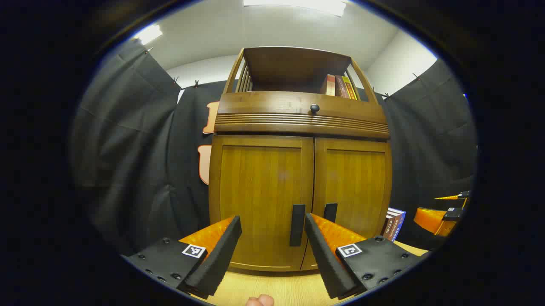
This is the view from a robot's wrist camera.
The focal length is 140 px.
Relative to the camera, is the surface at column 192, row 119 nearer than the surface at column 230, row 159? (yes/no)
No
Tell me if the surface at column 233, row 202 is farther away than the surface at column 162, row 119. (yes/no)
No
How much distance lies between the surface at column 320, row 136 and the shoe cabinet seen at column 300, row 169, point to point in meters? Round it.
~0.11 m
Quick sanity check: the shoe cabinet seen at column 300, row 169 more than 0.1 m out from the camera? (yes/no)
Yes
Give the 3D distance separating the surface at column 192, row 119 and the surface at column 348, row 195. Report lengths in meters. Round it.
~1.10 m
